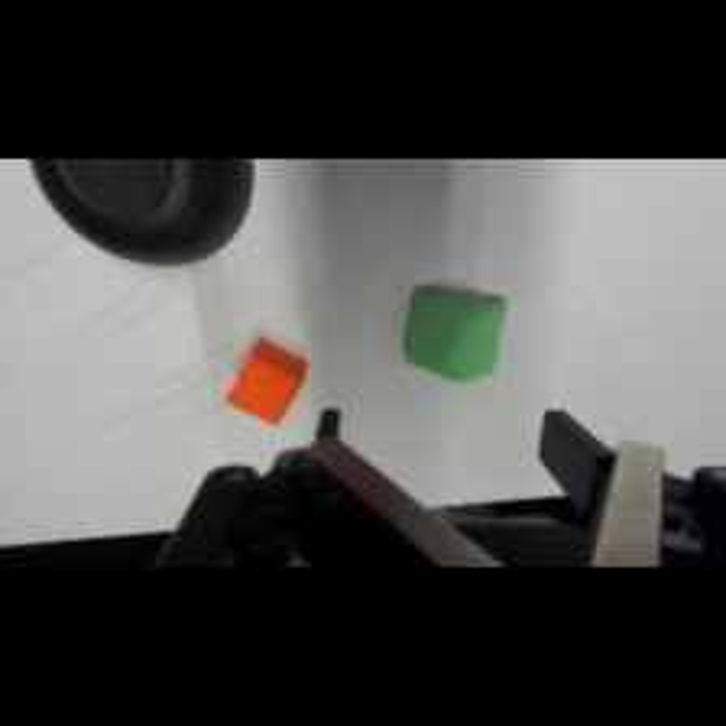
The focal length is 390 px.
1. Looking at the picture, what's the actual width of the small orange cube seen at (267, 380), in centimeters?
5.1 cm
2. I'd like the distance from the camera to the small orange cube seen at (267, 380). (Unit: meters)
0.369 m
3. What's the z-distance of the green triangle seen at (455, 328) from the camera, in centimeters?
37.0 cm
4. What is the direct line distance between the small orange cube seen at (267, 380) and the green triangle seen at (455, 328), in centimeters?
18.4 cm
